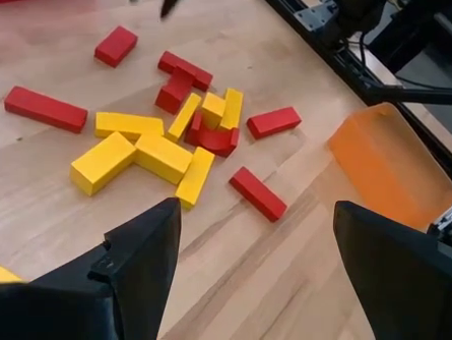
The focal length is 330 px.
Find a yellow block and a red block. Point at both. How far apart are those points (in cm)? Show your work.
Yellow block: pixel (98, 166), depth ≈ 31.9 cm
Red block: pixel (27, 104), depth ≈ 33.4 cm
Difference in the image plane ≈ 10.0 cm
Depth difference = 33.4 − 31.9 = 1.5 cm
Total distance = √(difference in the image plane² + depth difference²) = √(10.0² + 1.5²) = 10.1 cm
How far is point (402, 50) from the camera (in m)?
1.20
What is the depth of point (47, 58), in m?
0.39
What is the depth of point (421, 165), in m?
0.51
